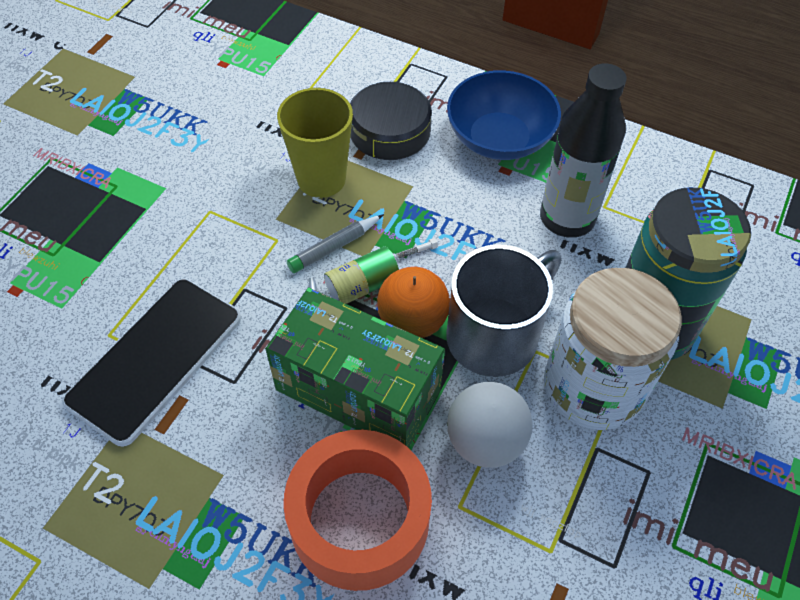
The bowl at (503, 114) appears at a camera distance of 34.7 inches.
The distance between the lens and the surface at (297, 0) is 95.3 inches.
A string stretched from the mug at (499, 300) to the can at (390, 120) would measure 8.7 inches.
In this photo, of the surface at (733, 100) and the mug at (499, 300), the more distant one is the surface at (733, 100).
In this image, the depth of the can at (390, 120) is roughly 32.8 inches.
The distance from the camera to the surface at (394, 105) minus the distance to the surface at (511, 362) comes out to 5.7 inches.
